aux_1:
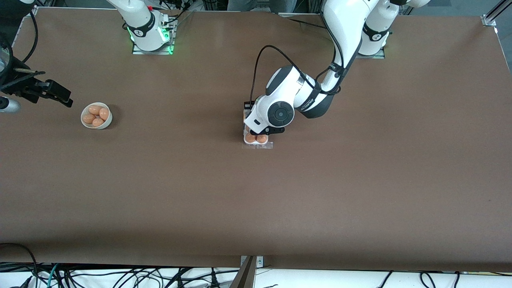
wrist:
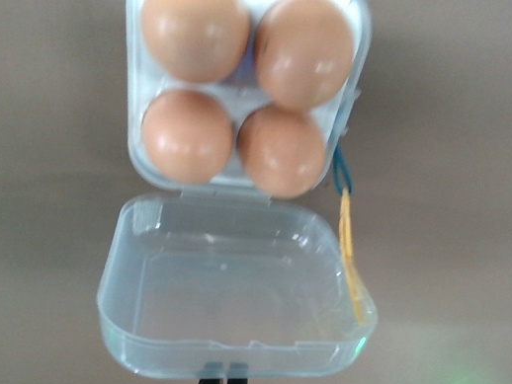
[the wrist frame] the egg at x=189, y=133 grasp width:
0.040 m
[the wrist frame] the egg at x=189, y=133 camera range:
0.161 m
